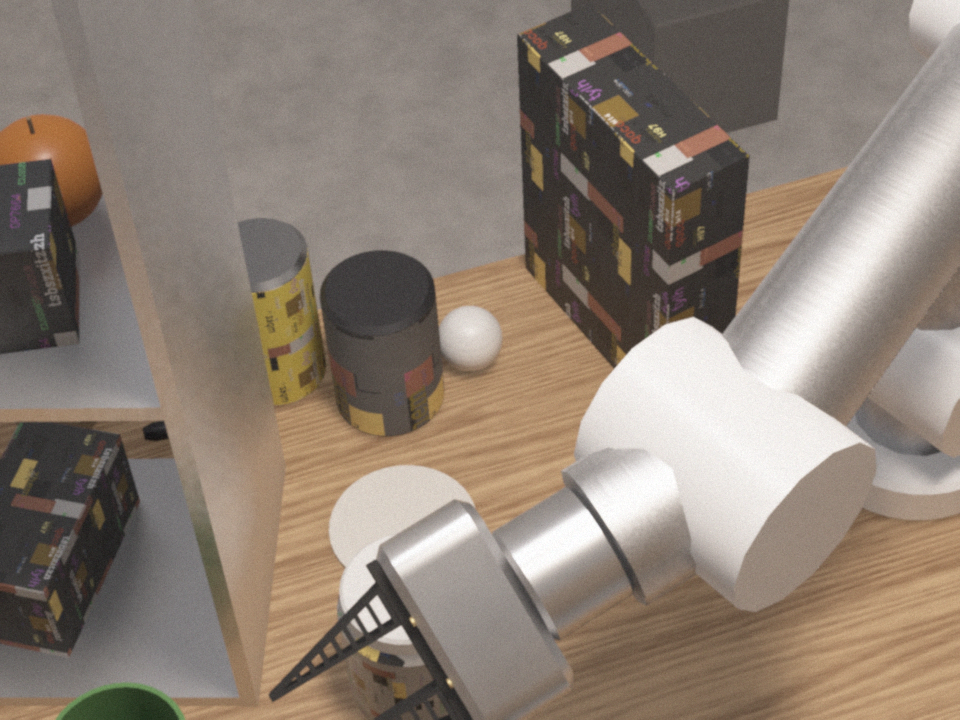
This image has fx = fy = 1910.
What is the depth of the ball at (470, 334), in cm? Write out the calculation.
Physical size: about 4.3 cm
Edge pixels: (470, 306), (470, 370)
Apparent size = 370 - 306 = 64 px
Distance from the camera = focal length * physical size / apparent size = 1910 * 4.3 / 64 = 128.3 cm
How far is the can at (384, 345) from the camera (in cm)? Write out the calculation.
Physical size: about 12.5 cm
Edge pixels: (371, 251), (397, 435)
Apparent size = sqrt((397 - 371)^2 + (435 - 251)^2) = 186 px
Distance from the camera = focal length * physical size / apparent size = 1910 * 12.5 / 186 = 128.4 cm
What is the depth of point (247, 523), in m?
1.112
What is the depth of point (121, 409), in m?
0.931
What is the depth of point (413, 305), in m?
1.202
